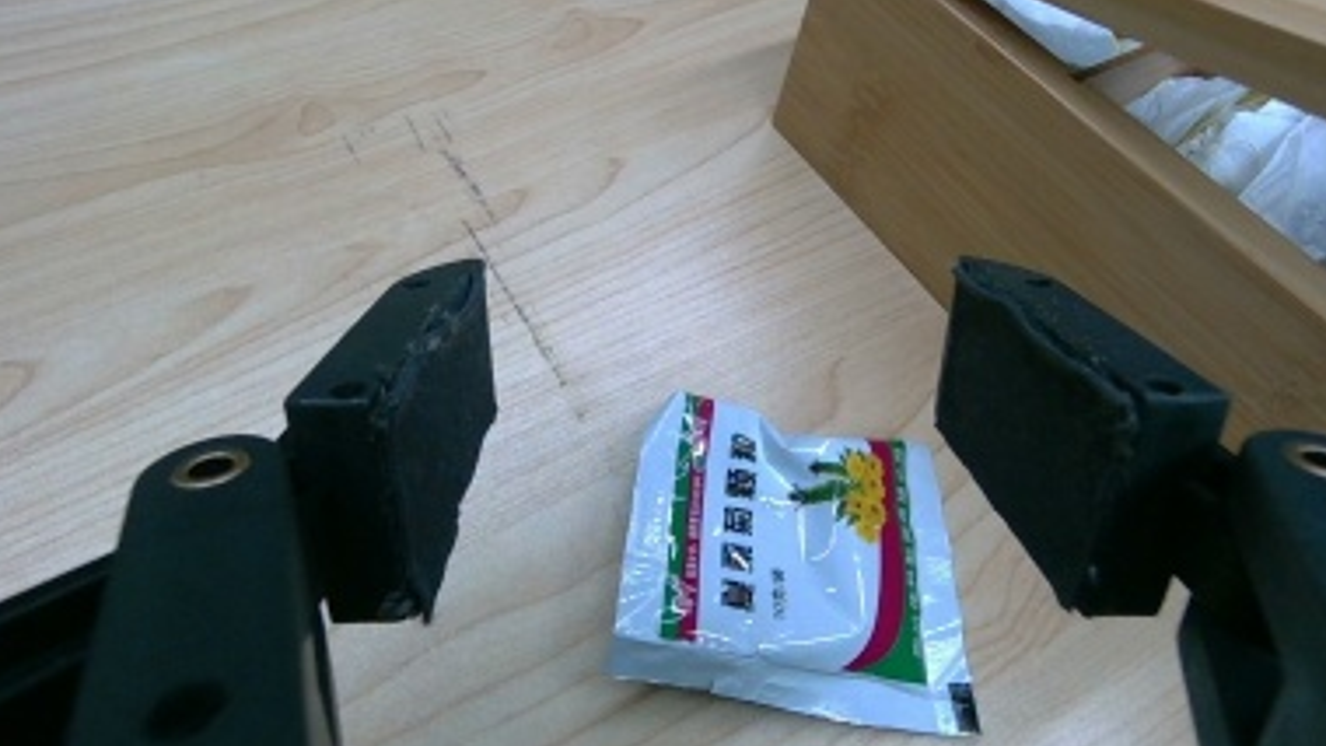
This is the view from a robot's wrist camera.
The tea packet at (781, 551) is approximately 3.1 inches in width.
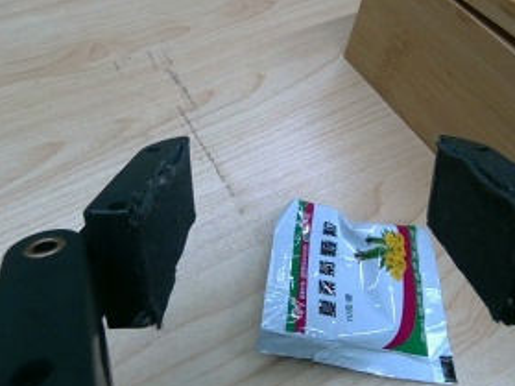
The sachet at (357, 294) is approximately 3.1 inches in width.
